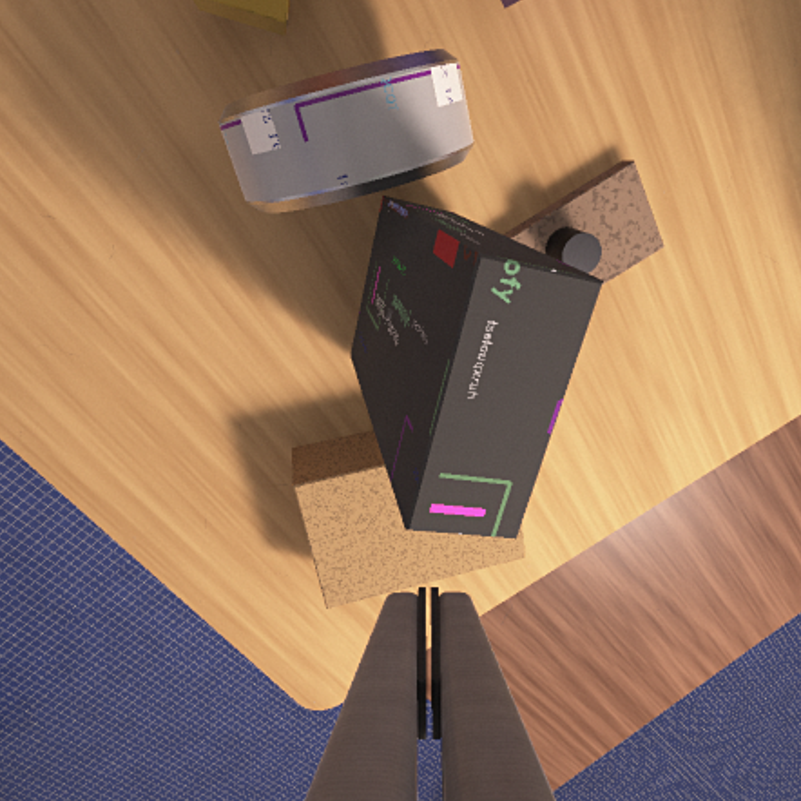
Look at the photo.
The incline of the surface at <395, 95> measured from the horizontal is 17°.
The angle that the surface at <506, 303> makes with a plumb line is 90°.
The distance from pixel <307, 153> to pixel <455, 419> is 9.5 cm.
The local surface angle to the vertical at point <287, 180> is 52°.
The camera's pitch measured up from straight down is 25°.
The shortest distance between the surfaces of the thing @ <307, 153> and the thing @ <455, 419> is 1.1 cm.
